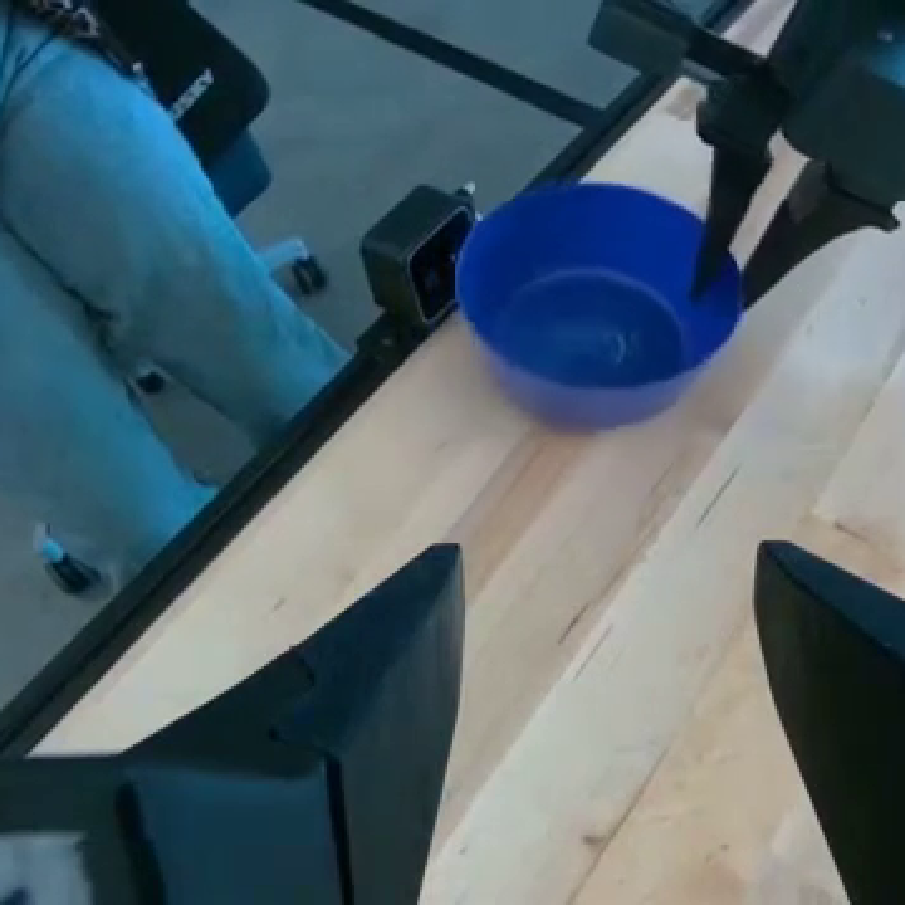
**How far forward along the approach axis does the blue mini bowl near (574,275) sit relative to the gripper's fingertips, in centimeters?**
Around 30.0 cm.

